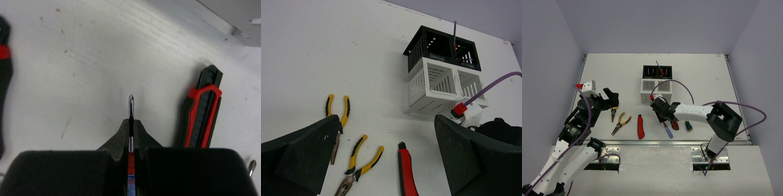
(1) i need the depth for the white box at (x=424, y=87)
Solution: 14.3 inches
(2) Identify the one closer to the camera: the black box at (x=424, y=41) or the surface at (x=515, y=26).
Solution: the black box at (x=424, y=41)
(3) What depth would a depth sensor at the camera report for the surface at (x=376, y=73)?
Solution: 18.9 inches
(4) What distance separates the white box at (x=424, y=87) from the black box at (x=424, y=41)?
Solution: 5.3 inches
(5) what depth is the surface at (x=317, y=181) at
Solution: 4.2 inches
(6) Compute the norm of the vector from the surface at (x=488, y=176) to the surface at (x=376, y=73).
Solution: 17.2 inches
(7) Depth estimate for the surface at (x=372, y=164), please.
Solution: 14.5 inches
